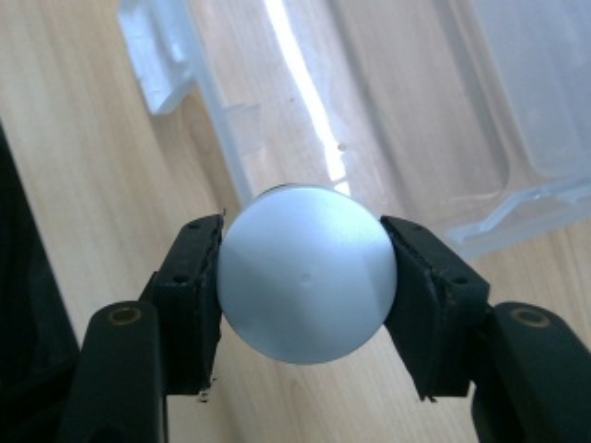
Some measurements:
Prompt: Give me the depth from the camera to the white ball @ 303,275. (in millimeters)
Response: 85 millimeters.

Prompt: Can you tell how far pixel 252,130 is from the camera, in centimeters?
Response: 27.9 centimeters.

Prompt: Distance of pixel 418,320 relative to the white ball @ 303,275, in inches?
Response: 0.9 inches.

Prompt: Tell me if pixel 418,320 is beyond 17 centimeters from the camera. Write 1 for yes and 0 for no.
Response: 0

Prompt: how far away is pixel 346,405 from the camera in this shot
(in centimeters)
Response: 28.0 centimeters.

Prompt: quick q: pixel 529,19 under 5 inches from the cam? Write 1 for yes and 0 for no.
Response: 0

